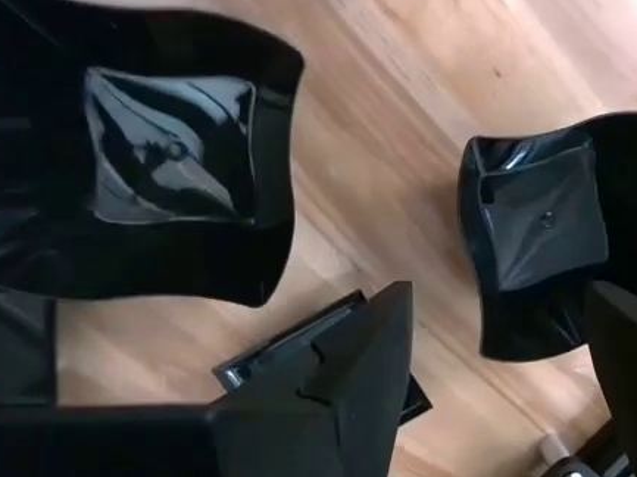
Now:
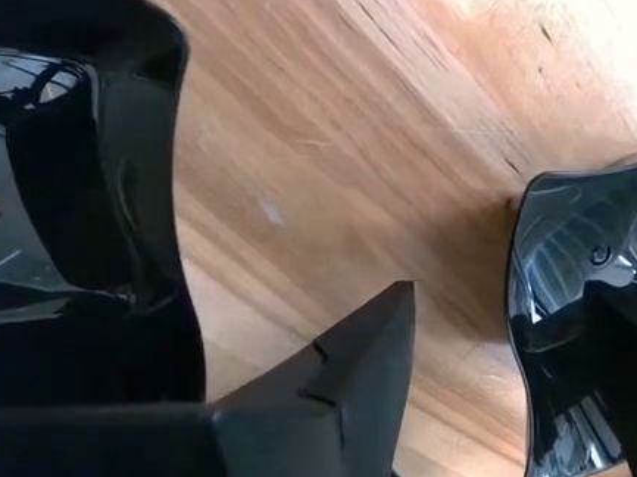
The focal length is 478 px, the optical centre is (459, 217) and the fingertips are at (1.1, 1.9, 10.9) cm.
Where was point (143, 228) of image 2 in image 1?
[261, 185]
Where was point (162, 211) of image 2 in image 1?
[278, 161]
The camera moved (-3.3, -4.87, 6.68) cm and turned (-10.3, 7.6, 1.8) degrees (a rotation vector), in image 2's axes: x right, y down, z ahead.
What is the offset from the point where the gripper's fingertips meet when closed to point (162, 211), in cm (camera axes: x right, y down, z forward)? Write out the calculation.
In image 1: (278, 161)
Lens distortion: small
Corrected for the turn = (278, 161) rotated by (10.3, -7.6, -1.8) degrees = (189, 72)
Parallax in y = 72 - 211 = -139 px
Pixels from centre = 72 - 217 = -145 px
Depth = (focal length * move down - pixels from centre * move ahead) / parallax = (478 * (-4.87) - (-145) * 6.68) / (-139) = (-2327.86 - (-968.6)) / (-139) = -1359.26 / (-139) = 9.8 cm
Right of the camera = (x - centre x) * depth / focal length = (162 - 459) * 9.8 / 478 = -6.1 cm
Down from the camera = (y - centre y) * depth / focal length = (211 - 217) * 9.8 / 478 = -0.1 cm
Offset = (right, down, depth) - fingertips = (-6.1, -0.1, 9.8) - (1.1, 1.9, 10.9) = (-7.2, -2.0, -1.1) cm
Would the fingertips close on that exact spot? no
